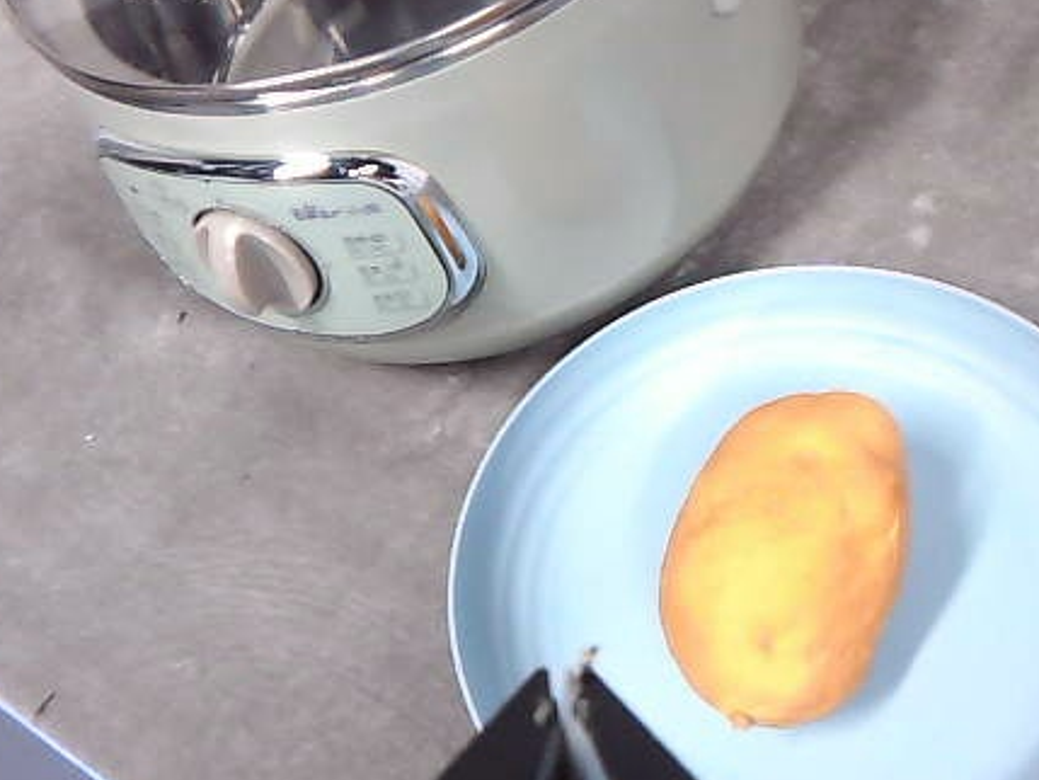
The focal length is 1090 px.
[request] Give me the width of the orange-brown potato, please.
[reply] roughly 6.0 cm
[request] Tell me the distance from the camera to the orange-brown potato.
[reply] roughly 26.8 cm
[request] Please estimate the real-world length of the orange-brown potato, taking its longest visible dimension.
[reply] roughly 8.6 cm
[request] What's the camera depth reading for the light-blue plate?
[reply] roughly 29.2 cm
